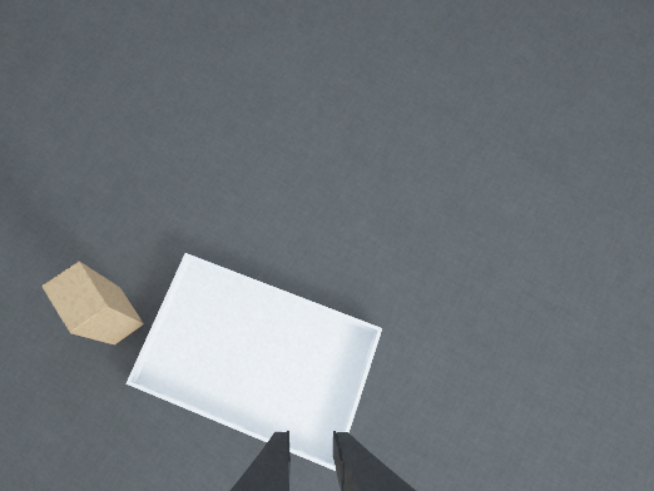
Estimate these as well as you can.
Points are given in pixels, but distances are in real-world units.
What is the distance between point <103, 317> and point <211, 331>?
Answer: 4.6 inches
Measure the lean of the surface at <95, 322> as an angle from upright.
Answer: 1°
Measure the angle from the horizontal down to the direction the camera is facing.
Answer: 74°
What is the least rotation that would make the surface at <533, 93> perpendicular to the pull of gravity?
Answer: 0°
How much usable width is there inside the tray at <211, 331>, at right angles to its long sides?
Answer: 4.7 inches
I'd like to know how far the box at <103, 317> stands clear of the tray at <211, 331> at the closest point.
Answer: 0.5 inches
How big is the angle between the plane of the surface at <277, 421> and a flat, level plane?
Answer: 0°
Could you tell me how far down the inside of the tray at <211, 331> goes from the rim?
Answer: 0.7 inches
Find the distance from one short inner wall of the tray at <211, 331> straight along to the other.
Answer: 7.4 inches
